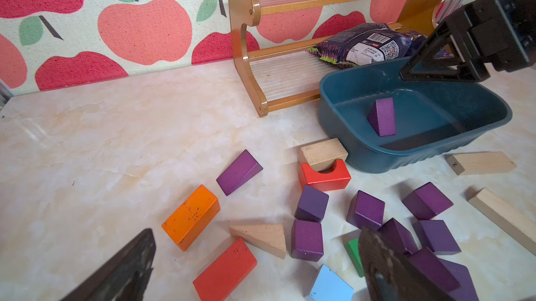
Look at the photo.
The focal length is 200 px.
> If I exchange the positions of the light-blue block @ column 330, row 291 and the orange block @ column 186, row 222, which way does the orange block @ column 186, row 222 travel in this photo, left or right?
right
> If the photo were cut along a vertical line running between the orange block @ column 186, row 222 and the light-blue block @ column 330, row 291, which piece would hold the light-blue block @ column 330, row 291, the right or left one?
right
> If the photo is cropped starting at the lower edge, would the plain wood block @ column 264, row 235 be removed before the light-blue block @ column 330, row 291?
no
